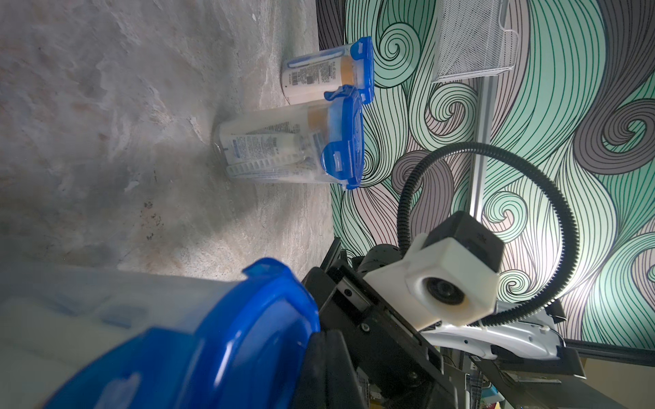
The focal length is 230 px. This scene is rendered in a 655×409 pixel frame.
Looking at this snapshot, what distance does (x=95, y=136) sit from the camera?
13.6cm

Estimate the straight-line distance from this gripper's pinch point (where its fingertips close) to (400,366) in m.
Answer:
0.094

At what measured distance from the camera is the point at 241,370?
0.209 ft

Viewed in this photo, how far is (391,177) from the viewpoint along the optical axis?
697mm

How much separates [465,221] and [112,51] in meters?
0.233

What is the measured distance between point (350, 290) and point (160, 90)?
197 mm

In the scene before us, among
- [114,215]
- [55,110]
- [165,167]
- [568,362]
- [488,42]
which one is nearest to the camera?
[55,110]

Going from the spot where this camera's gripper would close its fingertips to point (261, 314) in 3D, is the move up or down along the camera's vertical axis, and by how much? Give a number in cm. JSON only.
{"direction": "up", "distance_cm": 2.0}

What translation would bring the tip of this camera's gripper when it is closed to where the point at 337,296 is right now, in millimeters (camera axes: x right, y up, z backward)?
(10, -7, -66)

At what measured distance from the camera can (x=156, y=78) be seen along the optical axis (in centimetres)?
16.9

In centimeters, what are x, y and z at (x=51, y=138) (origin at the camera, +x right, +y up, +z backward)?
(-14.1, 3.5, -11.9)

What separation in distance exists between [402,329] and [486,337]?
0.201 m

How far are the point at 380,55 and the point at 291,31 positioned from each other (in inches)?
12.93

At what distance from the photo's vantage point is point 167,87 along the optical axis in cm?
17.7

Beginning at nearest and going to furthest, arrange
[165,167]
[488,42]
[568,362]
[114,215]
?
[114,215] → [165,167] → [568,362] → [488,42]

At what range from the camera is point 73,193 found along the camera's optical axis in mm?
128

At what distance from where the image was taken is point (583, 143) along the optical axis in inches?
21.98

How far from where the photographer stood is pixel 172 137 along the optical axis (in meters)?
0.182

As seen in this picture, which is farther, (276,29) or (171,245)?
(276,29)

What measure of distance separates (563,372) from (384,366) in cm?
28.6

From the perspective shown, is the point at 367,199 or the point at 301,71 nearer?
the point at 301,71

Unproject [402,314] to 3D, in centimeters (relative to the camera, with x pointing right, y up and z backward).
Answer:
(5.7, -7.1, -16.4)

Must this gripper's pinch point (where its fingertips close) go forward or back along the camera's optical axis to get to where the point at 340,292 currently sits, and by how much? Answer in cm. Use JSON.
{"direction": "forward", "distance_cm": 6.7}

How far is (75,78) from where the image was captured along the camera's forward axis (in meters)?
0.127

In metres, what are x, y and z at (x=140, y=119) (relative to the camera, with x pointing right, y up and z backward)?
(-0.127, 0.059, -0.160)

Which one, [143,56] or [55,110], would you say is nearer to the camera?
[55,110]

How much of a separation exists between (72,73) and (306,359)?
18.3 cm
